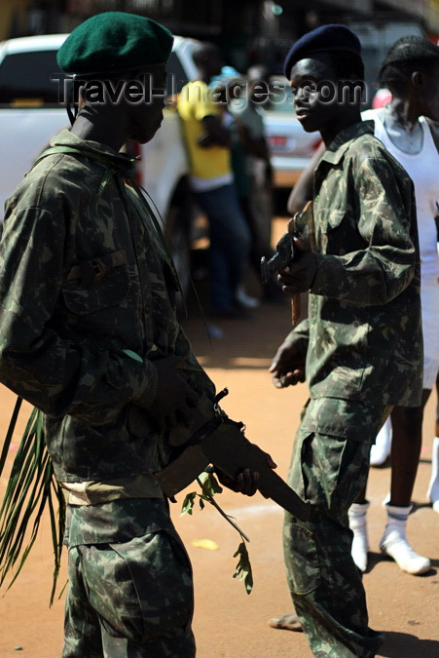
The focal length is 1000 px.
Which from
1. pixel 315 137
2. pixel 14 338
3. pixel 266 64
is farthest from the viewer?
pixel 266 64

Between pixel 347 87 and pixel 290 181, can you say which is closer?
pixel 347 87

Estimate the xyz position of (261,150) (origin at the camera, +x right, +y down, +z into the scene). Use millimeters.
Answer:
(398, -1696, 9510)

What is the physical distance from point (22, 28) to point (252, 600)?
648 inches

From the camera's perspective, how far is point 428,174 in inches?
174

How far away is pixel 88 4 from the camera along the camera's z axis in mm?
19543

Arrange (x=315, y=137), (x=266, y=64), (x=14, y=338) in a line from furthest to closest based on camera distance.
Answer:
1. (x=266, y=64)
2. (x=315, y=137)
3. (x=14, y=338)

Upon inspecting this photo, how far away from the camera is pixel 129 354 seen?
92.4 inches

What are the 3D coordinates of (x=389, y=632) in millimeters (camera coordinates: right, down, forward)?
(656, 1165, 3841)

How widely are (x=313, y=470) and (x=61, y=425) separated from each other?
1.10 meters

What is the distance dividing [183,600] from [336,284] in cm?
115

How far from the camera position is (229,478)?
2.64 metres

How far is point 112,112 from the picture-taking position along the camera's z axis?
97.0 inches

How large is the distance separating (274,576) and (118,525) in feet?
6.87

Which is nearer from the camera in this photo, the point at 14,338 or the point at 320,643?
the point at 14,338

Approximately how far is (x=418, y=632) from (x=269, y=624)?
0.57 meters

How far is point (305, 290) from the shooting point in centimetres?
302

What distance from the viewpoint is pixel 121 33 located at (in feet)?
7.87

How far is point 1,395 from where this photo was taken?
271 inches

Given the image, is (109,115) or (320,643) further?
(320,643)

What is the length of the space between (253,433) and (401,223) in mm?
3271

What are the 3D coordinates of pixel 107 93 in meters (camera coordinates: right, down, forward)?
(-0.27, -0.58, 2.44)

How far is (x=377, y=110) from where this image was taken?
466 centimetres
